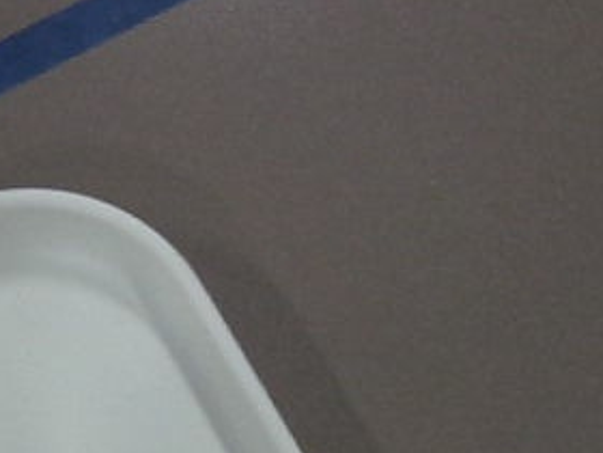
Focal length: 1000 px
Where along the depth axis is point (149,208), counting from the camera? (in metres) Roughly is fine. Format: JSON
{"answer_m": 0.18}
Can you measure point (149,208) to point (261,322)? (in metres) Roughly is fine. Format: JSON
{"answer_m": 0.03}
Checking: how far is point (393,199) from my camera right now? (in metres) Roughly is fine. Format: JSON
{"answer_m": 0.19}
Depth to point (59,285), please. (in metres) Roughly is fine. Format: JSON
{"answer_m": 0.18}
How far from the camera would you say point (261,322) is? (in metres) Roughly is fine. Format: JSON
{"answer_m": 0.18}
What is the Euclidean distance between point (59,285) and point (188,11)? (in metres) Roughly is fine. Format: JSON
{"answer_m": 0.06}
Report the depth value at point (444,216). (in metres) Roughly is fine. Format: JSON
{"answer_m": 0.19}
